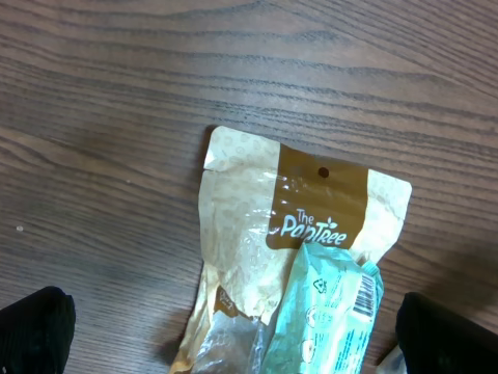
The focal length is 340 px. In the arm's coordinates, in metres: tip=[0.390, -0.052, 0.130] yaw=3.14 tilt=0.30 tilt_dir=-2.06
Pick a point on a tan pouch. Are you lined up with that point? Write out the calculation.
Tan pouch: pixel (285, 196)
Going straight down, the gripper lands at: (204, 210)
Offset right in the image ~ 0.048 m
Offset up in the image ~ 0.008 m
Image right, in the arm's axes = (cos(yaw), sin(yaw)) = (cos(3.14), sin(3.14)) = (-1.000, 0.002)
Image up, in the arm's axes = (-sin(yaw), cos(yaw)) = (-0.002, -1.000)
Move = offset right * image right + offset up * image up = 0.048 * (-1.000, 0.002) + 0.008 * (-0.002, -1.000) = (-0.048, -0.008) m
New position = tip + move = (0.390, -0.052) + (-0.048, -0.008) = (0.342, -0.060) m
Length of the move = sqrt((-0.048)**2 + (-0.008)**2) = 0.049 m
Lined up (within 0.02 m)? 0.049 >= 0.02, so no
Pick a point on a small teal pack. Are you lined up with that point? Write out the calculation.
Small teal pack: pixel (329, 306)
Going straight down, the gripper lands at: (204, 210)
Offset right in the image ~ 0.072 m
Offset up in the image ~ -0.056 m
Image right, in the arm's axes = (cos(yaw), sin(yaw)) = (cos(3.14), sin(3.14)) = (-1.000, 0.002)
Image up, in the arm's axes = (-sin(yaw), cos(yaw)) = (-0.002, -1.000)
Move = offset right * image right + offset up * image up = 0.072 * (-1.000, 0.002) + (-0.056) * (-0.002, -1.000) = (-0.072, 0.056) m
New position = tip + move = (0.390, -0.052) + (-0.072, 0.056) = (0.318, 0.004) m
Length of the move = sqrt((-0.072)**2 + 0.056**2) = 0.091 m
Lined up (within 0.02 m)? 0.091 >= 0.02, so no
